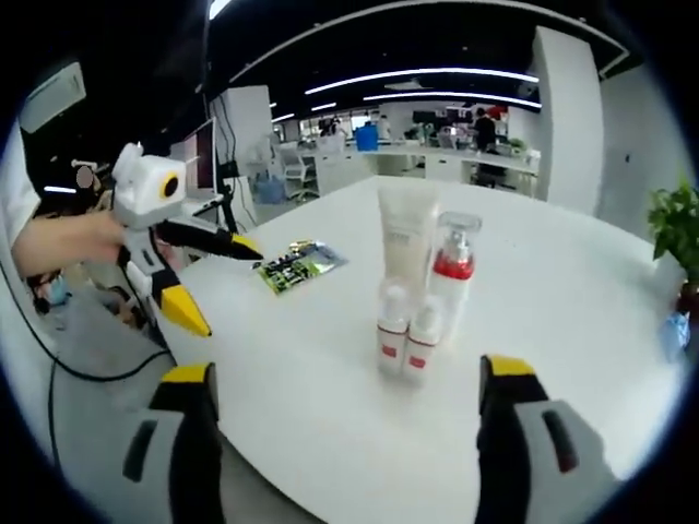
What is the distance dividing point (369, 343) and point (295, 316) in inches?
4.87

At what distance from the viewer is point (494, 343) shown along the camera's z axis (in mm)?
241

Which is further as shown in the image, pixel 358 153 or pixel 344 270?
pixel 358 153

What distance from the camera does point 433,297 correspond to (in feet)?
0.564

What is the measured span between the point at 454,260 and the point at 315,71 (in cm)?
529.9

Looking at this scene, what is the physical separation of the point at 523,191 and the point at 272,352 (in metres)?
3.204

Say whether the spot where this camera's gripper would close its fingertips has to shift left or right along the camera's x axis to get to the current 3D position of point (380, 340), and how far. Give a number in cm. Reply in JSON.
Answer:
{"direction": "right", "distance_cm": 2.0}

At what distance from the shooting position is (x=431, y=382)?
216 mm

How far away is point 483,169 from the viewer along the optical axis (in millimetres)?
2467

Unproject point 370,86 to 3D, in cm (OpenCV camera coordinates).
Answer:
(55.5, -411.1, 426.3)

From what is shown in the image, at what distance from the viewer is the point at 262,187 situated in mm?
3407

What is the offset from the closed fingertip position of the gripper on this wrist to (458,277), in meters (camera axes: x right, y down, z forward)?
(0.086, -0.040, 0.057)

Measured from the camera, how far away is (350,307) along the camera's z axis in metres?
0.343

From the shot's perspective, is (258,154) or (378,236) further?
(258,154)

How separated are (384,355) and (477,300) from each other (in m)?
0.198

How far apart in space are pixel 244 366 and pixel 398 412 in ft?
0.653

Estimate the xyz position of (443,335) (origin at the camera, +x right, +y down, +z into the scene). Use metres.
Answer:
(0.105, 0.082, 0.224)

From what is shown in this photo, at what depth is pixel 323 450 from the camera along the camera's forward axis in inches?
6.40

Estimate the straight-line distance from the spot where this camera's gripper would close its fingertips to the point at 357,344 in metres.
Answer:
0.161

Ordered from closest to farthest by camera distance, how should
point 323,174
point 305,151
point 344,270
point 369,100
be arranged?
point 344,270 < point 323,174 < point 305,151 < point 369,100

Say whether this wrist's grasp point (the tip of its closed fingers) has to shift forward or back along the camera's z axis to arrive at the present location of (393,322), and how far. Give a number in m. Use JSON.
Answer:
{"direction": "forward", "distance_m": 0.059}

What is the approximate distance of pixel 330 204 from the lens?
2.632ft

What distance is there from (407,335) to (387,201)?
0.122 metres

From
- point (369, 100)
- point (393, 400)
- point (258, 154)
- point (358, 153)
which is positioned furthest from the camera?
point (369, 100)

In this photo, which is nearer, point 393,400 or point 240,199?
point 393,400

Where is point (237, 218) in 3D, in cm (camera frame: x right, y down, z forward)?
(-105.5, -39.9, 200.2)

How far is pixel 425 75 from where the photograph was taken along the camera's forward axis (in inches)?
148.27
